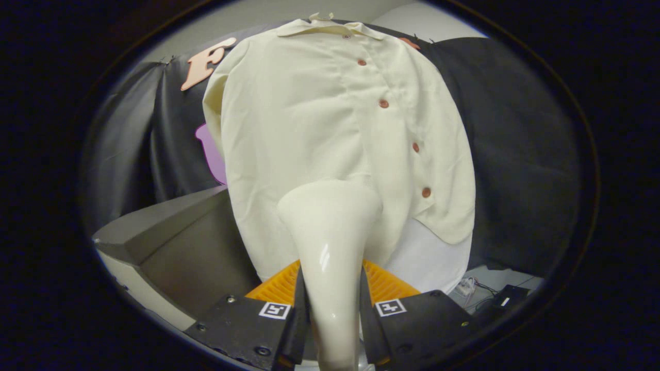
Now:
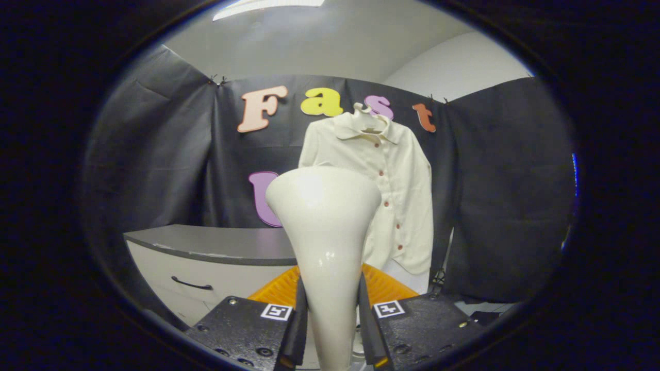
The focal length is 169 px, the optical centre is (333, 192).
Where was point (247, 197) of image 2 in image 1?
[199, 158]
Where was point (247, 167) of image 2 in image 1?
[193, 123]
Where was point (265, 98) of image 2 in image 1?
[211, 52]
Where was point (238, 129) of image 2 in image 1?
[181, 89]
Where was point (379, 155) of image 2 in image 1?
[354, 45]
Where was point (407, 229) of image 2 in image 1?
[433, 153]
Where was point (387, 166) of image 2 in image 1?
[371, 56]
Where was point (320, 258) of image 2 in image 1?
moved
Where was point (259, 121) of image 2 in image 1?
[203, 72]
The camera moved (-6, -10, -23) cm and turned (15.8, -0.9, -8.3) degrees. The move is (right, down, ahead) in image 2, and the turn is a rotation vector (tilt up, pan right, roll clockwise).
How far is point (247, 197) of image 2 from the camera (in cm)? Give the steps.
In image 1: (199, 158)
Lens distortion: too large to triangulate
Estimated depth ≈ 71.8 cm
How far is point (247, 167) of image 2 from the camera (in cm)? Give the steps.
In image 1: (193, 123)
Lens distortion: too large to triangulate
Estimated depth ≈ 70.8 cm
